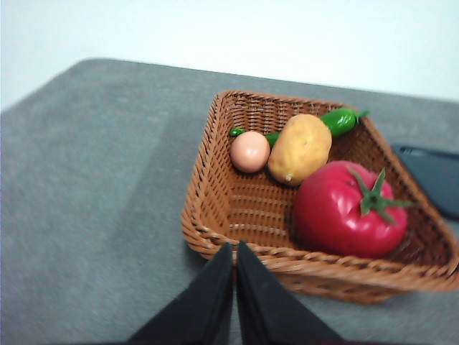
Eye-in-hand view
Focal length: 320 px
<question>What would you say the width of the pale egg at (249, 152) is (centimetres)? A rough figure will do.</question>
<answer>Around 4 centimetres</answer>
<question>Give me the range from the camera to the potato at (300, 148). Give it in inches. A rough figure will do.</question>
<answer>Around 13 inches</answer>
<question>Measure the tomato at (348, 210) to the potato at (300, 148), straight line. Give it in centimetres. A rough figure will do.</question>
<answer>Around 10 centimetres</answer>
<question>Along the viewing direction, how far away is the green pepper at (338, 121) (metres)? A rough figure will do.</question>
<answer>Around 0.40 metres</answer>
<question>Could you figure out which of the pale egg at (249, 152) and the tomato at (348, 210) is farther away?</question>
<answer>The pale egg</answer>
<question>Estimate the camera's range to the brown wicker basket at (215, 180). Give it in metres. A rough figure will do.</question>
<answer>Around 0.29 metres</answer>
